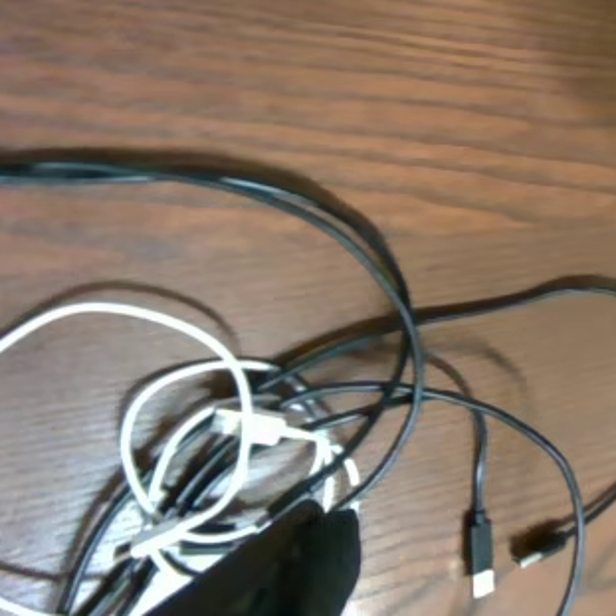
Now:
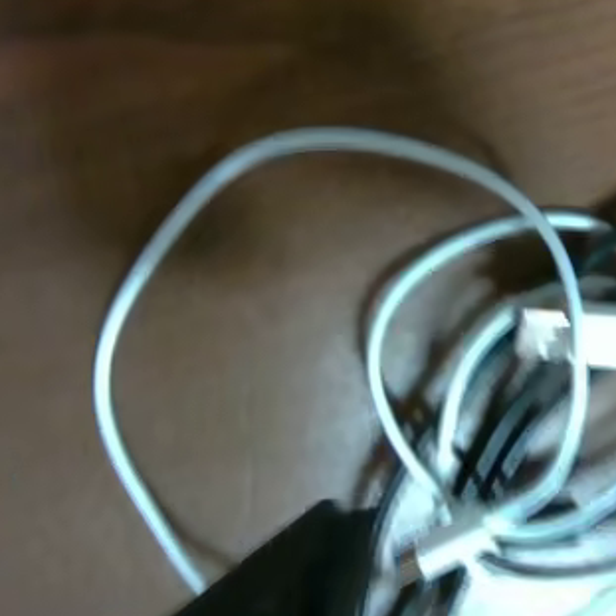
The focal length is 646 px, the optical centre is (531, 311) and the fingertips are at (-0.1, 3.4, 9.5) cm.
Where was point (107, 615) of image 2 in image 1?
out of view
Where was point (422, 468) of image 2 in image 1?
[144, 495]
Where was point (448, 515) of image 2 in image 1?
[151, 527]
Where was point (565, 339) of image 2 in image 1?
[239, 426]
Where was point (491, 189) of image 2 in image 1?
[205, 344]
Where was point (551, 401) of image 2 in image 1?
[230, 462]
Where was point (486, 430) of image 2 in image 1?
[187, 477]
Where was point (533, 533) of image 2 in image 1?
[206, 540]
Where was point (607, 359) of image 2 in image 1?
[264, 440]
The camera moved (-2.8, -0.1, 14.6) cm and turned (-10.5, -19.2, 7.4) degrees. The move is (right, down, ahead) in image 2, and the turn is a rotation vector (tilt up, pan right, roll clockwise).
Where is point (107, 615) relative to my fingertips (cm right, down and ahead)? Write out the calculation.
Same point in image 1: out of view, so can't triangulate
Depth: about 14.6 cm
Right of the camera: about -9.7 cm
Down from the camera: about 7.0 cm
From the fingertips = (right, down, depth) - fingertips = (-9.7, 7.0, 14.6) - (-0.1, 3.4, 9.5) = (-9.6, 3.6, 5.1) cm
Is that point where the fingertips would close? no
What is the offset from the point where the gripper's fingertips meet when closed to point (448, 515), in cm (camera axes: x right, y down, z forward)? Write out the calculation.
Same point in image 1: (151, 527)
Lens distortion: small
Corrected for the turn = (151, 527) rotated by (10.5, 19.2, -7.4) degrees = (430, 411)
Parallax in y = 411 - 515 = -104 px
Pixels from centre = 411 - 311 = 100 px
Depth = (focal length * move down - pixels from centre * move ahead) / parallax = (646 * (-0.1) - 100 * 14.6) / (-104) = (-64.6 - 1460) / (-104) = -1524.6 / (-104) = 14.7 cm
Right of the camera = (x - centre x) * depth / focal length = (448 - 531) * 14.7 / 646 = -1.9 cm
Down from the camera = (y - centre y) * depth / focal length = (515 - 311) * 14.7 / 646 = 4.6 cm
From the fingertips = (right, down, depth) - fingertips = (-1.9, 4.6, 14.7) - (-0.1, 3.4, 9.5) = (-1.8, 1.2, 5.2) cm
Is that point where the fingertips would close? no
